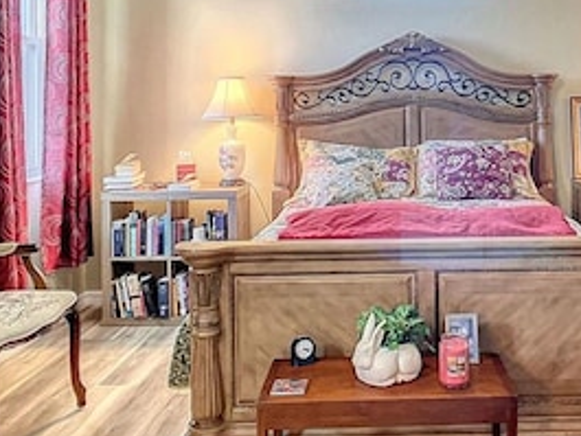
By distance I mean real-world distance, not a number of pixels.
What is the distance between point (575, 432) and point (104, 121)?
3.65 metres

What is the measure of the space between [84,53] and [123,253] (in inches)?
49.1

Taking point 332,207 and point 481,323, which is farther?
point 332,207

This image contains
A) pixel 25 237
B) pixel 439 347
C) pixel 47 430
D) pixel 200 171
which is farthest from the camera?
pixel 200 171

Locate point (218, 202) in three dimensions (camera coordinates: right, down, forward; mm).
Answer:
(-431, -124, 4696)

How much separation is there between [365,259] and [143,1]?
3.02 metres

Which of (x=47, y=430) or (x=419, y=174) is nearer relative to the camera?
(x=47, y=430)

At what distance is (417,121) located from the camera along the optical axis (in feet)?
14.2

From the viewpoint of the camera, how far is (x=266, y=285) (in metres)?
2.54

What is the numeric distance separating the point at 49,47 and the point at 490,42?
2695 millimetres

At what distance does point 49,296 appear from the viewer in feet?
10.9

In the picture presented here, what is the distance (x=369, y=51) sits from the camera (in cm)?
442

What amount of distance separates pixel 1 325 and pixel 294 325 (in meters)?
1.17

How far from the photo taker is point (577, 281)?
2344 millimetres

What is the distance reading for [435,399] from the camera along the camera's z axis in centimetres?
212

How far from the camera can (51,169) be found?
4356 mm

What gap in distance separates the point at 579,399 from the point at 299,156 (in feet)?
8.48

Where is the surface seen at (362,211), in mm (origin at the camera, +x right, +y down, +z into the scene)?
(368, -38, 3362)

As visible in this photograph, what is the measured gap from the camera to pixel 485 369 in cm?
229

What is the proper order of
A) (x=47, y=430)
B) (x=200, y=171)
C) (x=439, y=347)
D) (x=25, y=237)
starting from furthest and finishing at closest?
(x=200, y=171) > (x=25, y=237) > (x=47, y=430) > (x=439, y=347)

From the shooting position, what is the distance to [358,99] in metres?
4.45

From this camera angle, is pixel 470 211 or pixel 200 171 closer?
pixel 470 211

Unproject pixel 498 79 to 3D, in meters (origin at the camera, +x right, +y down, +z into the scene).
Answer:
(1.37, -0.91, 4.26)
